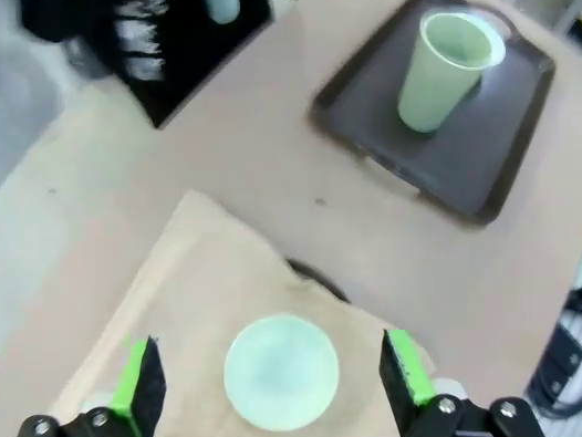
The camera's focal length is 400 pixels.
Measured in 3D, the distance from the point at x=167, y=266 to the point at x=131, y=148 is 44.7 inches.
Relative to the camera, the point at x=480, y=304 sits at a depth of 18.0 inches.
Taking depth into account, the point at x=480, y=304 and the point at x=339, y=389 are 8.1 inches apart.
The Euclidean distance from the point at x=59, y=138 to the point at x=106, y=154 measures 10.6 inches.
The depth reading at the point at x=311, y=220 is 19.3 inches.
